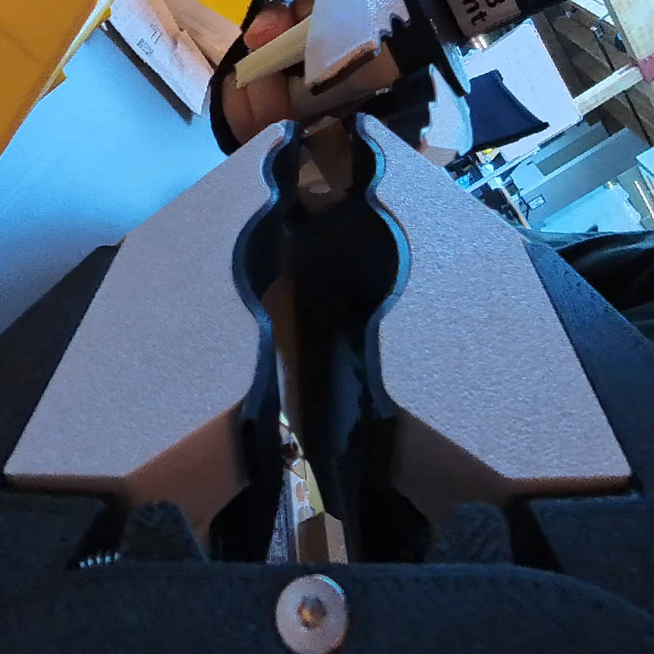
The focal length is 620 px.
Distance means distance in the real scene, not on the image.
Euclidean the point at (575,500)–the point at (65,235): 220 mm
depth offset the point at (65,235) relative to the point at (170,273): 149 mm
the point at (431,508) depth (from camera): 81 mm
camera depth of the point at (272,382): 80 mm
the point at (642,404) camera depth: 75 mm
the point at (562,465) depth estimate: 70 mm
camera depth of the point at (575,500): 68 mm
